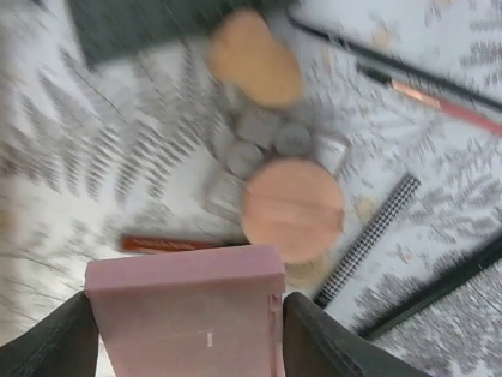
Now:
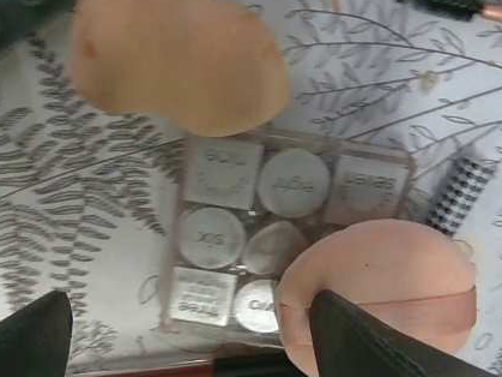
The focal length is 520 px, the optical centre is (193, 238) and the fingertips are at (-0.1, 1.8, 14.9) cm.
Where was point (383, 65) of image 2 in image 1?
[346, 100]
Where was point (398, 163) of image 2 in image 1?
[343, 143]
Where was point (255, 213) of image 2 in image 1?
[270, 151]
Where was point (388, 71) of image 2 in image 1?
[348, 103]
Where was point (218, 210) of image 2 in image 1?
[253, 146]
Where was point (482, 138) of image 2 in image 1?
[386, 147]
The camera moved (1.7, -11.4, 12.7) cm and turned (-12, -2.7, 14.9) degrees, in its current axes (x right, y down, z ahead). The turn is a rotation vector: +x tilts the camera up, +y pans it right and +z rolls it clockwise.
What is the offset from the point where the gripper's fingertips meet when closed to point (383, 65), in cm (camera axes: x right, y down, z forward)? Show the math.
Match in image 1: (346, 100)
Lens distortion: small
Corrected for the turn = (346, 100) rotated by (12, 2.7, -14.9) degrees = (328, -71)
Parallax in y = -71 - 65 = -136 px
Pixels from centre = -71 - 238 = -309 px
Depth = (focal length * move down - pixels from centre * move ahead) / parallax = (520 * (-11.4) - (-309) * 12.7) / (-136) = (-5928 - (-3924.3)) / (-136) = -2003.7 / (-136) = 14.7 cm
Right of the camera = (x - centre x) * depth / focal length = (383 - 193) * 14.7 / 520 = 5.4 cm
Down from the camera = (y - centre y) * depth / focal length = (65 - 238) * 14.7 / 520 = -4.9 cm
From the fingertips = (right, down, depth) - fingertips = (5.4, -4.9, 14.7) - (-0.1, 1.8, 14.9) = (5.5, -6.7, -0.2) cm
Between the fingers? no
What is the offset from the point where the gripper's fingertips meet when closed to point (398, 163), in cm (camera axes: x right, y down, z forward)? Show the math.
Match in image 1: (343, 143)
Lens distortion: small
Corrected for the turn = (343, 143) rotated by (12, 2.7, -14.9) degrees = (334, -20)
Parallax in y = -20 - 163 = -183 px
Pixels from centre = -20 - 238 = -258 px
Depth = (focal length * move down - pixels from centre * move ahead) / parallax = (520 * (-11.4) - (-258) * 12.7) / (-183) = (-5928 - (-3276.6)) / (-183) = -2651.4 / (-183) = 14.5 cm
Right of the camera = (x - centre x) * depth / focal length = (398 - 193) * 14.5 / 520 = 5.7 cm
Down from the camera = (y - centre y) * depth / focal length = (163 - 238) * 14.5 / 520 = -2.1 cm
From the fingertips = (right, down, depth) - fingertips = (5.7, -2.1, 14.5) - (-0.1, 1.8, 14.9) = (5.8, -3.9, -0.4) cm
Between the fingers? no
